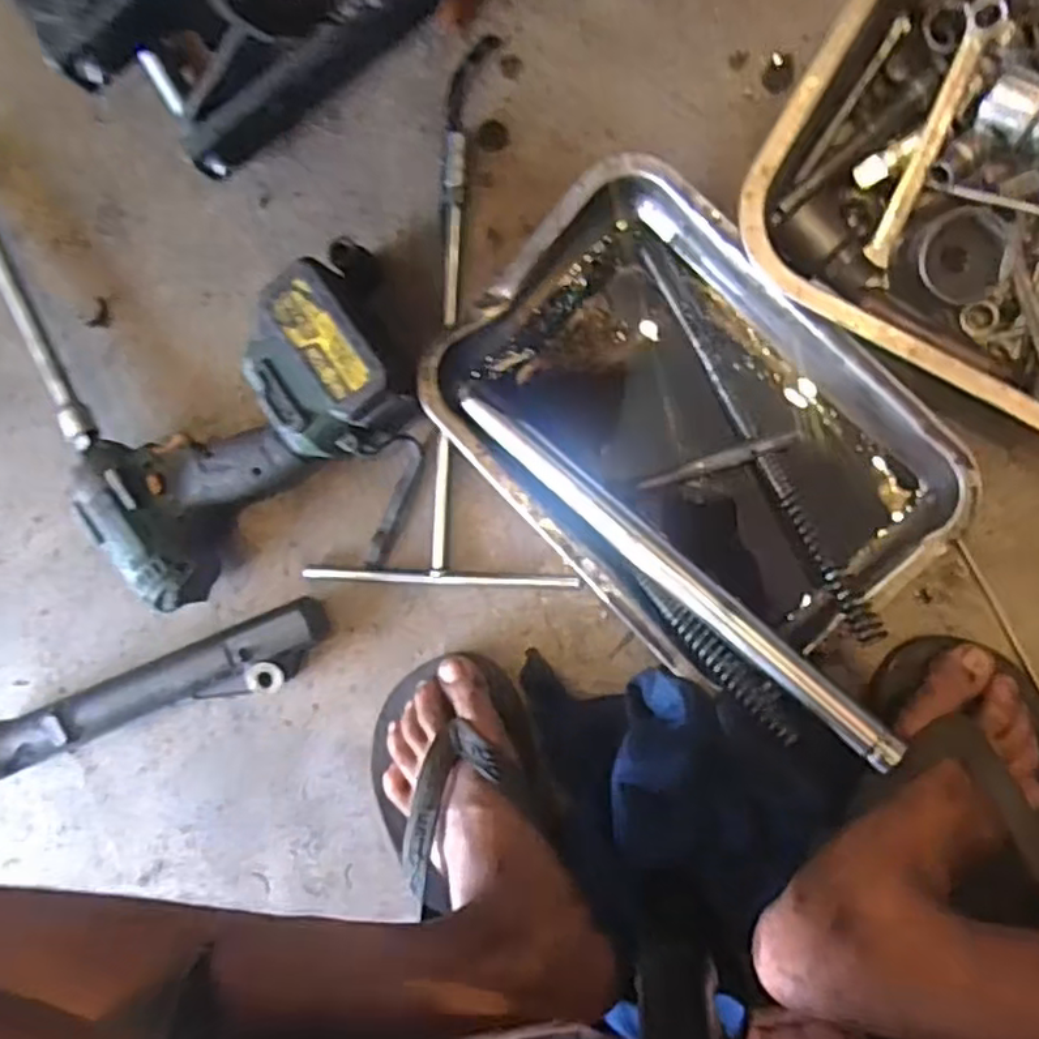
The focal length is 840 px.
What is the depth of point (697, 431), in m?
0.498
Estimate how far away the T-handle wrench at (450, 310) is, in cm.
57.2
